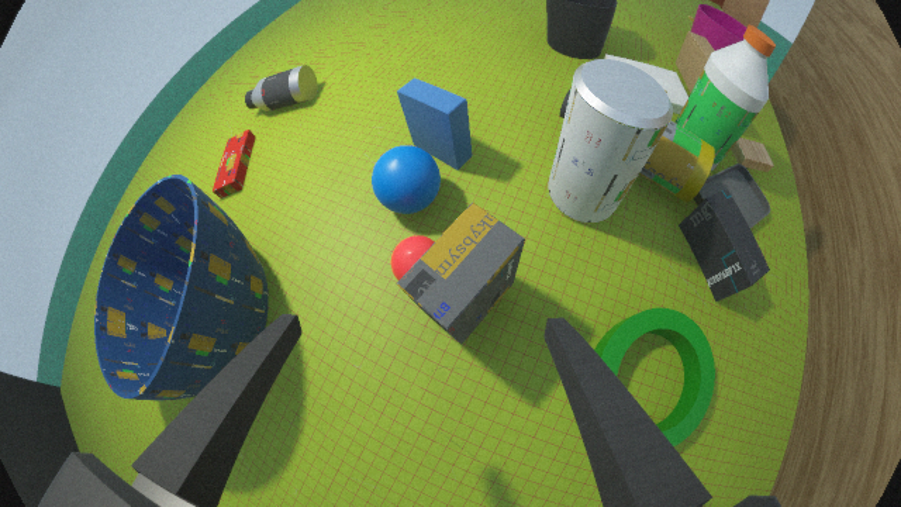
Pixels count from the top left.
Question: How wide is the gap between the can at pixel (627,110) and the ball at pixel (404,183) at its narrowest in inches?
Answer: 4

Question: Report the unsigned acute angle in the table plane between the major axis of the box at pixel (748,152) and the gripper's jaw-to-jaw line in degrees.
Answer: 3

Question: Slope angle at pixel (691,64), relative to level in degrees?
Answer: 90

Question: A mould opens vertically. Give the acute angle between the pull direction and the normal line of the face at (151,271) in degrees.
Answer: 80

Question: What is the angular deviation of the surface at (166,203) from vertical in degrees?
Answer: 3

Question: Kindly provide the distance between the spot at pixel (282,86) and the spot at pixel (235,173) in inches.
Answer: 5

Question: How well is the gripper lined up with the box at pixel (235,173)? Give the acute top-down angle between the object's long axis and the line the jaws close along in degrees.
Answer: 80

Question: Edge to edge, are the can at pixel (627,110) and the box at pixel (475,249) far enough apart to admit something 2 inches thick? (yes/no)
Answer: yes

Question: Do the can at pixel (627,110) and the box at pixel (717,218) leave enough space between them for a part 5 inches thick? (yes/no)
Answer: no

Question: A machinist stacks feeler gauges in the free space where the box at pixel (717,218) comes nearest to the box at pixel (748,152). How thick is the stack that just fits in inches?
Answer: 5

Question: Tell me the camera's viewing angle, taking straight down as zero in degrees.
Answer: 23

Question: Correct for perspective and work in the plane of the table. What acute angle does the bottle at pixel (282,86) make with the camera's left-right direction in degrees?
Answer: 2

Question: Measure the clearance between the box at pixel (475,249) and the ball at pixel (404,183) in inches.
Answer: 2

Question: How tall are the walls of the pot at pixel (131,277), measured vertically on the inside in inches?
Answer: 4

